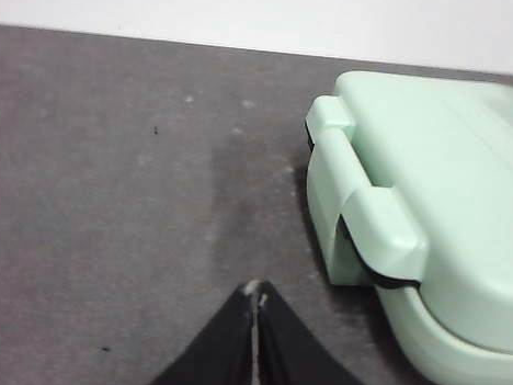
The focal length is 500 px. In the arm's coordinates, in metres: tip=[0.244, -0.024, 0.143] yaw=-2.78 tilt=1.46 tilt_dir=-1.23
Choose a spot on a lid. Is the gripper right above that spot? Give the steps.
Lid: at (474, 208)
Where the gripper would land: below the image
Offset right in the image ~ 0.110 m
Offset up in the image ~ 0.111 m
Image right, in the arm's axes = (cos(yaw), sin(yaw)) = (cos(-2.78), sin(-2.78)) = (-0.935, -0.354)
Image up, in the arm's axes = (-sin(yaw), cos(yaw)) = (0.354, -0.935)
Move = offset right * image right + offset up * image up = 0.110 * (-0.935, -0.354) + 0.111 * (0.354, -0.935) = (-0.064, -0.143) m
Target = tip + move = (0.244, -0.024) + (-0.064, -0.143) = (0.180, -0.167) m
Length of the move = sqrt((-0.064)**2 + (-0.143)**2) = 0.157 m
Lined up (within 0.02 m)? 0.157 >= 0.02, so no
